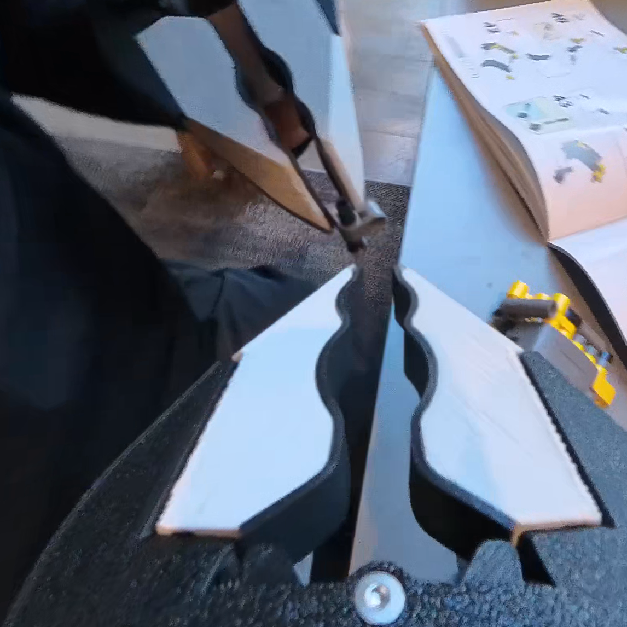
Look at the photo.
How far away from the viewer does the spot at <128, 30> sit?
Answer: It's 17.6 centimeters away.
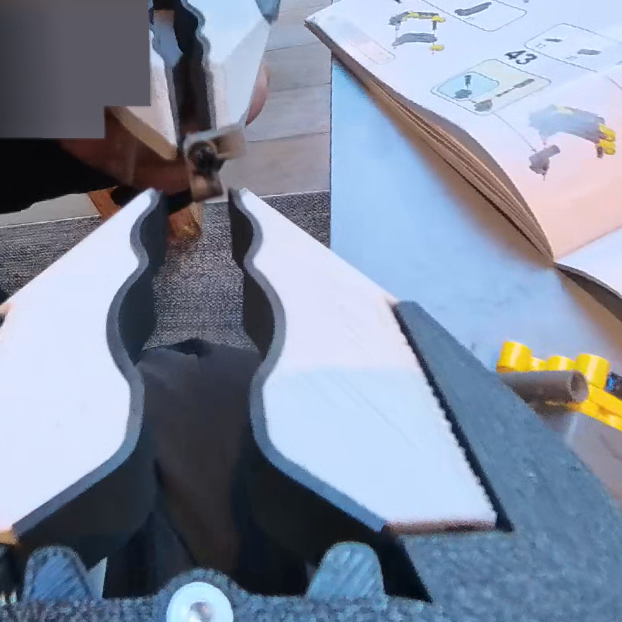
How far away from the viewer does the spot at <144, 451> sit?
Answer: It's 7.3 centimeters away.
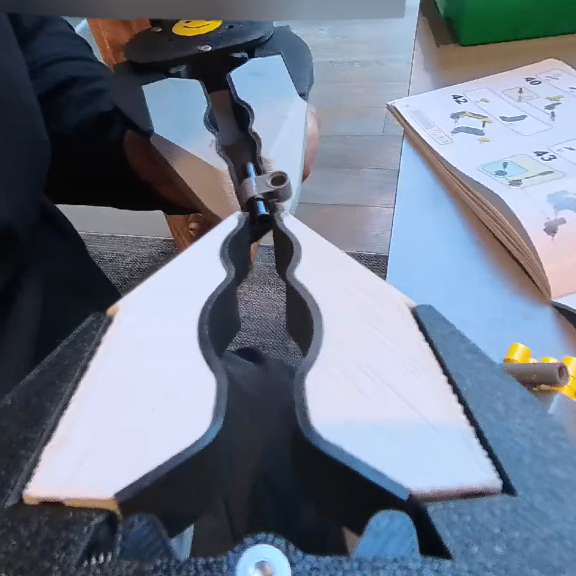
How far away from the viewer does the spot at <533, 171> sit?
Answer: It's 25.2 centimeters away.
